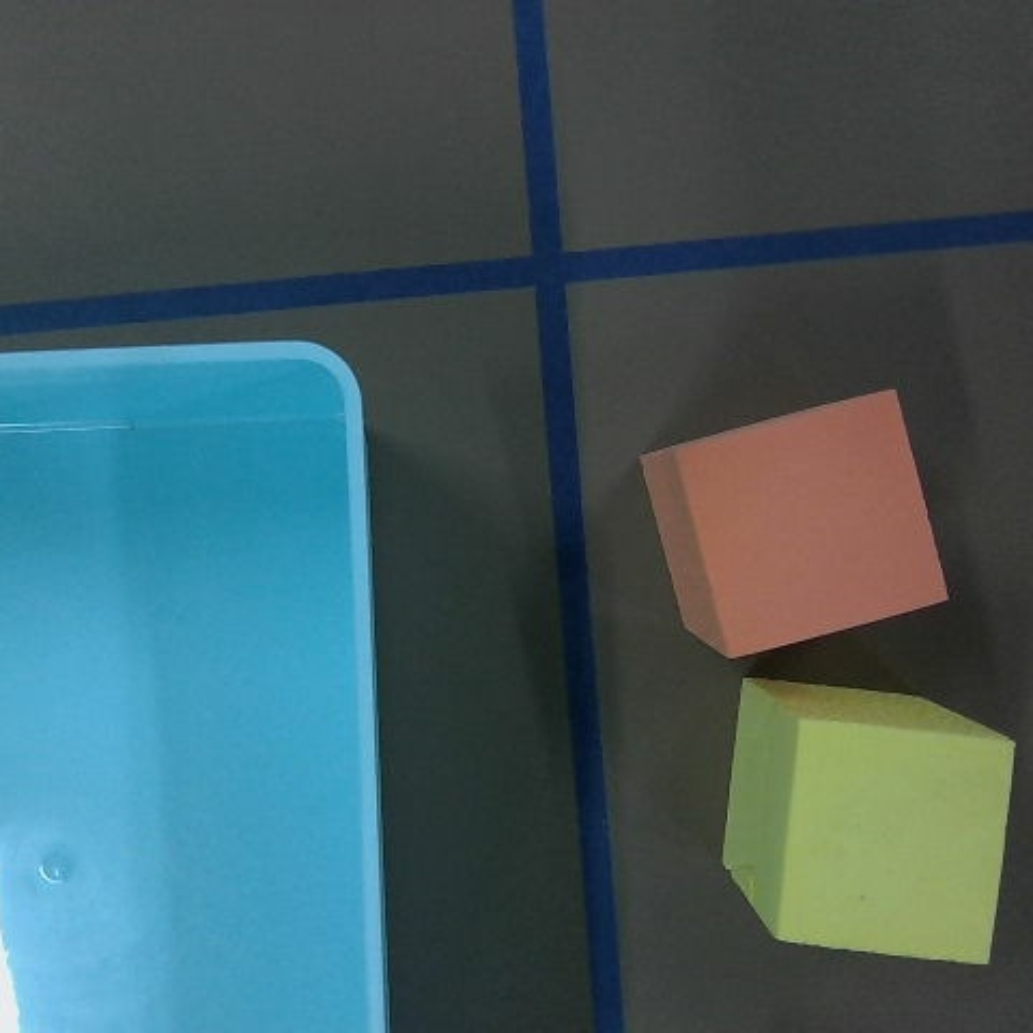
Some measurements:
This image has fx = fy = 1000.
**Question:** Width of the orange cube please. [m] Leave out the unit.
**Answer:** 0.075

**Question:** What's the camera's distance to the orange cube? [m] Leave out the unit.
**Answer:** 0.275

